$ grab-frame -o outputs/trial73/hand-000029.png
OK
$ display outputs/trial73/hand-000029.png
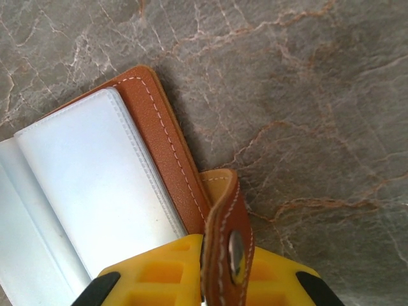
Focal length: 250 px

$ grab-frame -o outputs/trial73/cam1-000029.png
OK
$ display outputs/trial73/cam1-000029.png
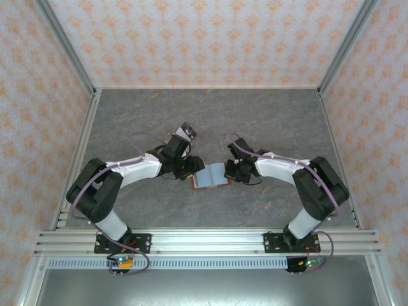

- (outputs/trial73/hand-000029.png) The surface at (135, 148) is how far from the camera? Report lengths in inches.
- 3.3 inches.
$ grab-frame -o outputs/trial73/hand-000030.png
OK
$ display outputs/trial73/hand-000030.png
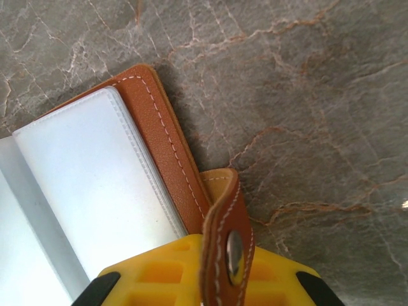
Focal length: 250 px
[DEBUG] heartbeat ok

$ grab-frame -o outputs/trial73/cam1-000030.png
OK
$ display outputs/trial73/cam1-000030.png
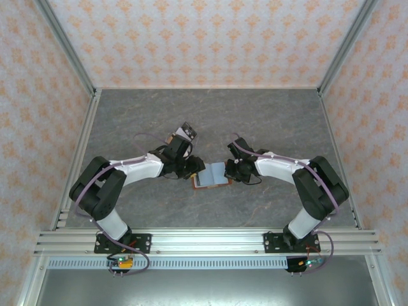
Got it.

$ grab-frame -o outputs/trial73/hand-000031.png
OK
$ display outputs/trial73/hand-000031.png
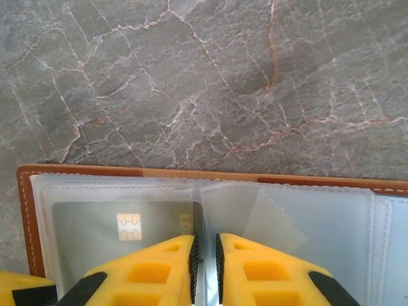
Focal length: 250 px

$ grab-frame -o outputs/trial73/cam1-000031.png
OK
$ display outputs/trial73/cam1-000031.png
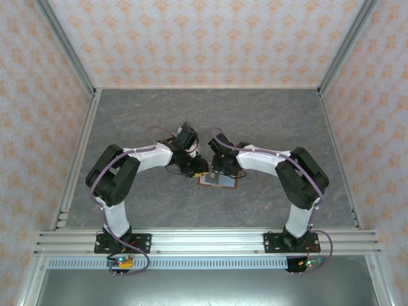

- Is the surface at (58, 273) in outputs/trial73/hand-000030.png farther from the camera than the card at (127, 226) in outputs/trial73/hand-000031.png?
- Yes.
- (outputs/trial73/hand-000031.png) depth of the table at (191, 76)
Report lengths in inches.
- 3.4 inches.
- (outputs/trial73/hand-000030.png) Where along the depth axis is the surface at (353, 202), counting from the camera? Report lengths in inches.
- 2.9 inches.
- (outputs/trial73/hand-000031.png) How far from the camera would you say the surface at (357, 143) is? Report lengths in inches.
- 3.1 inches.
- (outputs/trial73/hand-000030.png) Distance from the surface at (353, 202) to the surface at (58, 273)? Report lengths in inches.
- 5.1 inches.
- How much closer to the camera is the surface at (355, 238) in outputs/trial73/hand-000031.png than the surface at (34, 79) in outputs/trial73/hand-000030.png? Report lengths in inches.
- 0.9 inches.
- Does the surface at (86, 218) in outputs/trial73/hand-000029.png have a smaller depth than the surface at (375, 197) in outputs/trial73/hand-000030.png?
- No.
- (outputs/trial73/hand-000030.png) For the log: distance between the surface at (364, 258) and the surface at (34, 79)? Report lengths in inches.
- 5.6 inches.
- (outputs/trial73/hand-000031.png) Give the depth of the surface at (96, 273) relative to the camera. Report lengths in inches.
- 2.4 inches.
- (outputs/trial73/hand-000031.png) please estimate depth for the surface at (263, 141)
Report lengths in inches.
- 3.4 inches.
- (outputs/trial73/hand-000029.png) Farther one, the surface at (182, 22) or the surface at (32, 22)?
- The surface at (32, 22).
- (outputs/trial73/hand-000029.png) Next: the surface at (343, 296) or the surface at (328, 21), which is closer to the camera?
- The surface at (328, 21).
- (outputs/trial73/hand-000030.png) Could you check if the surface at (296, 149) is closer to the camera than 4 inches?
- Yes.
